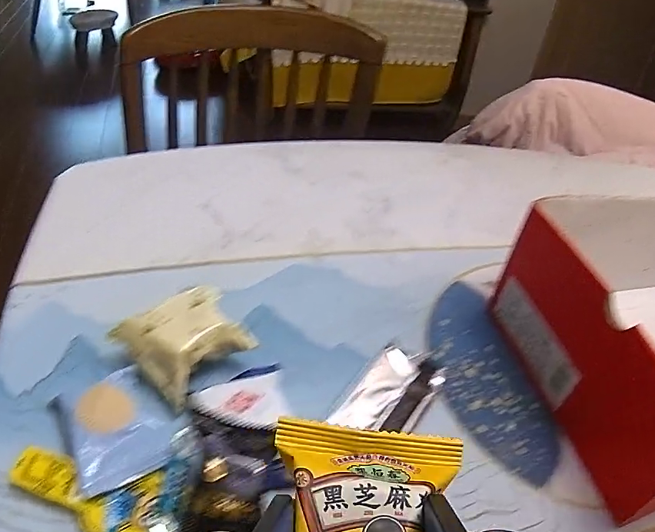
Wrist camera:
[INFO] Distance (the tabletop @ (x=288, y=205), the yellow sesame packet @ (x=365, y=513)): 40.5 cm
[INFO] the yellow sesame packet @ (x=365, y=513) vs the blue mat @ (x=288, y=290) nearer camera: the yellow sesame packet
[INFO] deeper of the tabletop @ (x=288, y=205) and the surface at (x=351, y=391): the tabletop @ (x=288, y=205)
